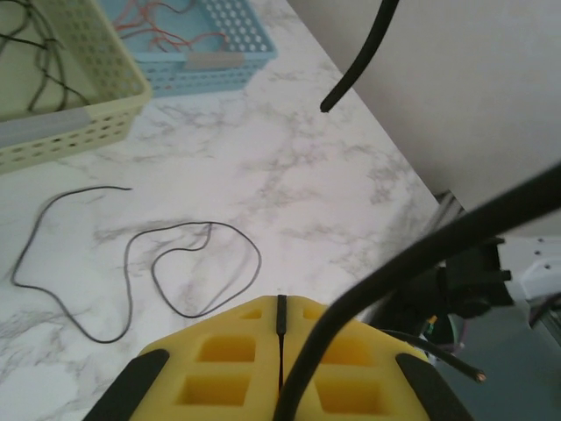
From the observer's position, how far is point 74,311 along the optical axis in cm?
28.4

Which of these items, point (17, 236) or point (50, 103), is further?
point (50, 103)

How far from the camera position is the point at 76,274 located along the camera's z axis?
0.971ft

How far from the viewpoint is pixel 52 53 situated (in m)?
0.361

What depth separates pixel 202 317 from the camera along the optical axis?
0.340 metres

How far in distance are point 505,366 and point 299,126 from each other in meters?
0.536

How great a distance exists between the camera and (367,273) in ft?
1.606

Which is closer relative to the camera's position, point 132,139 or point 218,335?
point 218,335

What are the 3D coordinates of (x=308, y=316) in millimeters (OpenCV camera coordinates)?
(7, 25, 80)

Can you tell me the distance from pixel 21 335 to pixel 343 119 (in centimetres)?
54.4

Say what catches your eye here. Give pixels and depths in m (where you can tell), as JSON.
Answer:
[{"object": "table", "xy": [307, 175], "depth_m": 0.506}, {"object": "cable", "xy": [259, 265]}]

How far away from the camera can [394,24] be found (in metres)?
0.651

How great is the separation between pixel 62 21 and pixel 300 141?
1.073ft

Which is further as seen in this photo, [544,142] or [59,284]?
[544,142]

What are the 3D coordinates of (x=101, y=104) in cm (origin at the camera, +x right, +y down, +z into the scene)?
(-14.7, -8.7, 28.0)

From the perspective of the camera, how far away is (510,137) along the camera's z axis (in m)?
0.616

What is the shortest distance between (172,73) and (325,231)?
0.912 feet

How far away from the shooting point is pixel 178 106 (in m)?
0.430
